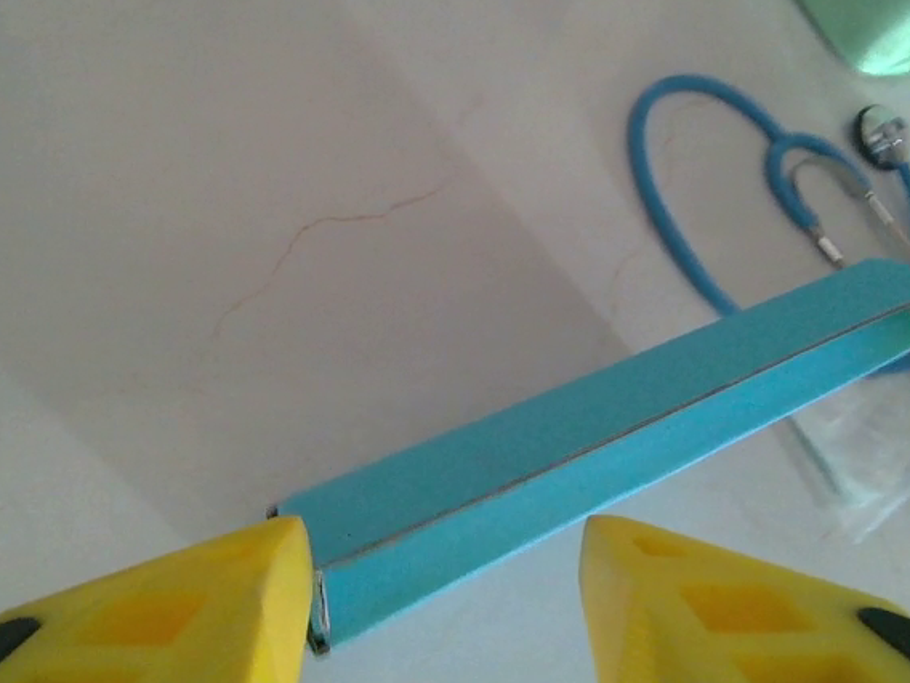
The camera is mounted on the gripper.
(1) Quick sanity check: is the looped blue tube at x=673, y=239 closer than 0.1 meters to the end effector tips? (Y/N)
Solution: N
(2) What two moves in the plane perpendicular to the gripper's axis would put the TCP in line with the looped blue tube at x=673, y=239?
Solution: right: 0.125 meters, down: 0.038 meters
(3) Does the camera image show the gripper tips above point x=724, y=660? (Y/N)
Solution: Y
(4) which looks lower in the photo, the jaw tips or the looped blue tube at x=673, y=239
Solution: the jaw tips
